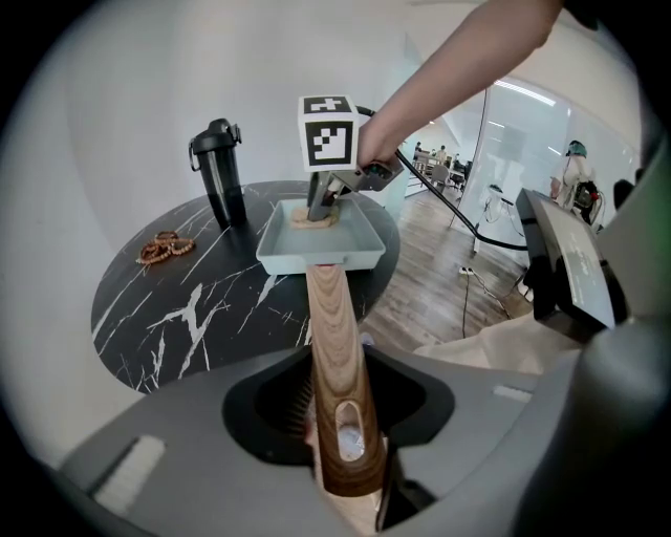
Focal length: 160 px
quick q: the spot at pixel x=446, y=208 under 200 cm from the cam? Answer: No
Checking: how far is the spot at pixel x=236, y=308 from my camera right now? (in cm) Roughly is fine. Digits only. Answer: 16
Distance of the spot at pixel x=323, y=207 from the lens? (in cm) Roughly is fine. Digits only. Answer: 25
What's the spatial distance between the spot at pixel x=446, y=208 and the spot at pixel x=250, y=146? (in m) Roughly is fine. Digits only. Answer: 3.43
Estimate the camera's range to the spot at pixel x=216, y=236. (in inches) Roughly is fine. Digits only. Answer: 11
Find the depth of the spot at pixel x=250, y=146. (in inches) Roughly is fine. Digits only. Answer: 28
